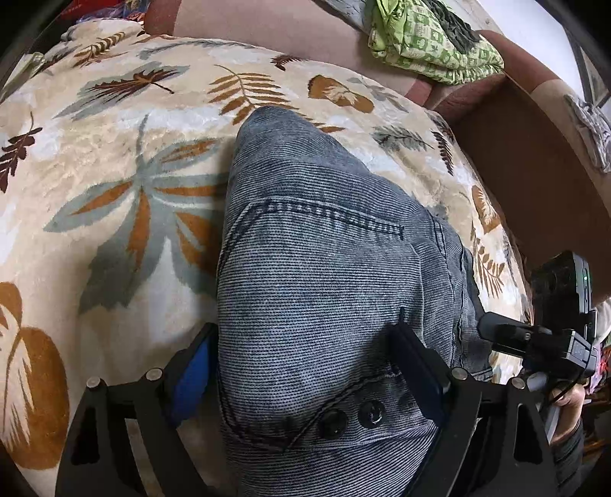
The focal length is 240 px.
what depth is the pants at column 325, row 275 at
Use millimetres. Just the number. 97
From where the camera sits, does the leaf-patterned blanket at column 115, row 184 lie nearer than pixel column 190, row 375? no
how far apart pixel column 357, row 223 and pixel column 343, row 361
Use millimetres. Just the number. 65
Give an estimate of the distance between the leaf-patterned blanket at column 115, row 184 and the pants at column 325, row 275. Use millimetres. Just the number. 148
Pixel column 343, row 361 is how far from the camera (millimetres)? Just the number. 90
